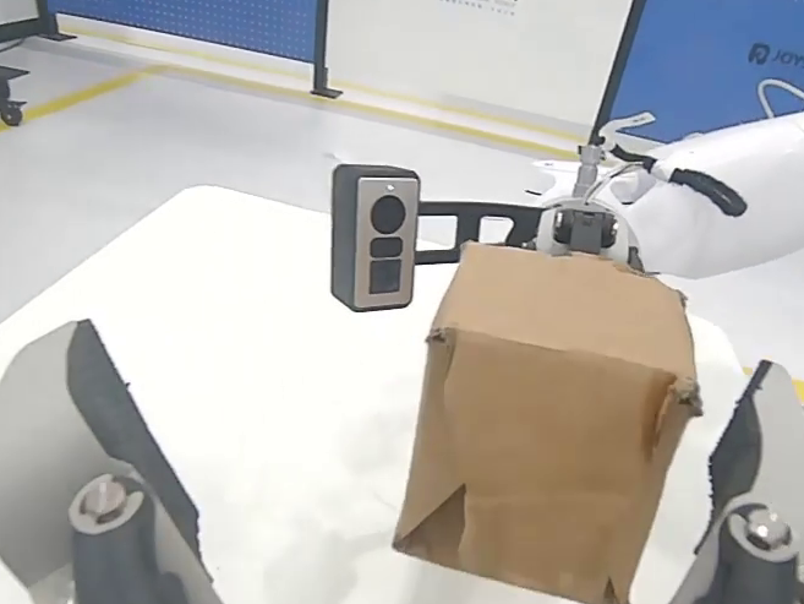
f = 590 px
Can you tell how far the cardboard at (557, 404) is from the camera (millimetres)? 156 mm
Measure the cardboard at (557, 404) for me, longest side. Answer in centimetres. 10.7 cm
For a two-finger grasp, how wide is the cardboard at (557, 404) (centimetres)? 7.0 cm
